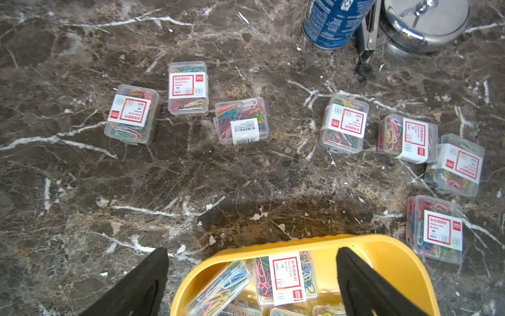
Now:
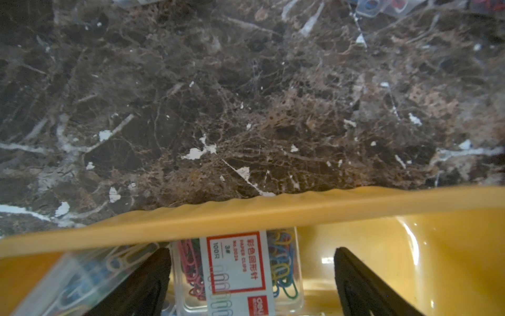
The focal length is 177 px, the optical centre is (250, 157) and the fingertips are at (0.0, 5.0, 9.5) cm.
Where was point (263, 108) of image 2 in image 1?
[290, 193]
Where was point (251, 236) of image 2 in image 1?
[293, 259]
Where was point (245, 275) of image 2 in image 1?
[291, 279]
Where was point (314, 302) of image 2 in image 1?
[323, 299]
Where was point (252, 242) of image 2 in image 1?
[294, 262]
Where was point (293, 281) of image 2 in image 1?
[312, 283]
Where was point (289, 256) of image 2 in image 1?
[310, 269]
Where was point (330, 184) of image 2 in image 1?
[325, 233]
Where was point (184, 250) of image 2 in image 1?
[259, 269]
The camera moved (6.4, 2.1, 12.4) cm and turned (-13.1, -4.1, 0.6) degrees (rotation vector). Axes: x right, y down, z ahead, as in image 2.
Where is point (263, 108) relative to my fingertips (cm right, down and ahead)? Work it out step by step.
Same point in image 1: (290, 193)
Lens distortion: small, but non-square pixels can throw off triangulation
Depth by eye ≈ 11.8 cm
Right of the camera ≈ 0.9 cm
Down from the camera ≈ -3.1 cm
From the fingertips = (right, down, depth) − fingertips = (0.9, -3.1, 11.8) − (0.0, 5.0, 9.5) = (0.9, -8.1, 2.3) cm
Between the fingers? no
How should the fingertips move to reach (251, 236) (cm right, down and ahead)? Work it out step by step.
Same point in image 1: (293, 259)
Lens distortion: small
Corrected for the turn = (293, 259) rotated by (13.1, 4.1, -0.6) degrees = (303, 212)
Shift in x = 303 − 251 = 52 px
Pixels from centre = 303 − 250 = 53 px
Depth = (focal length × move right − pixels from centre × move ahead) / shift = (177 × 6.4 − 53 × 12.4) / 52 = (1132.8 − 657.2) / 52 = 475.6 / 52 = 9.1 cm
Right of the camera ≈ 0.1 cm
Down from the camera ≈ 3.8 cm
From the fingertips = (right, down, depth) − fingertips = (0.1, 3.8, 9.1) − (0.0, 5.0, 9.5) = (0.1, -1.2, -0.4) cm
Between the fingers? maybe
